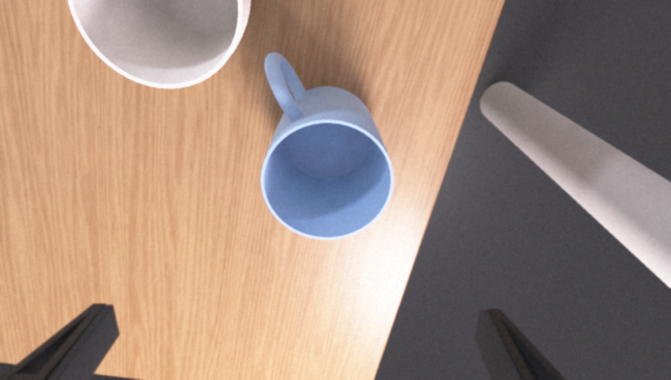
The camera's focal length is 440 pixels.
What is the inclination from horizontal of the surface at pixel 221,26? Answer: 0 deg
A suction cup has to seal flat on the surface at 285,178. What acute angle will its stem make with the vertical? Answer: 88 deg
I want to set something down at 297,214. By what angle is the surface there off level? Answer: 89 deg
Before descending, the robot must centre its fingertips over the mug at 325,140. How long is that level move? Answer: 4.5 centimeters
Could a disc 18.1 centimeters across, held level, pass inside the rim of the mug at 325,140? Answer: nope
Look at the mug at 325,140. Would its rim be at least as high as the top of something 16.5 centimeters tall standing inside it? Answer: nope
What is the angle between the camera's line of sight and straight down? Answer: 27 deg
